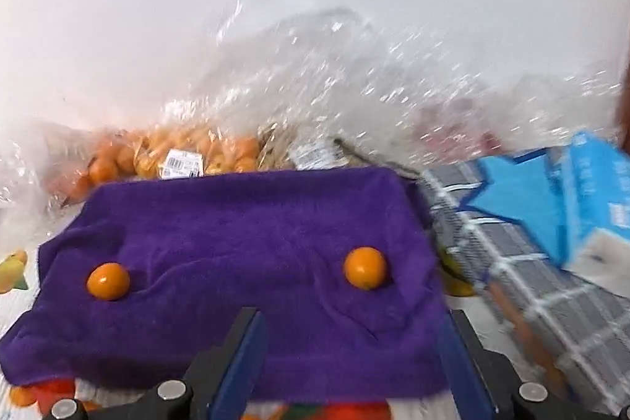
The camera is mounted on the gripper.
- To grasp the round orange at x=367, y=270, what opening width is needed in centimetres?
- About 3.4cm across.
- Camera-to-round orange at x=367, y=270 range in centimetres?
- That's 29.1cm.
- distance camera the purple towel
I need it in centimetres.
- The depth is 33.6cm.
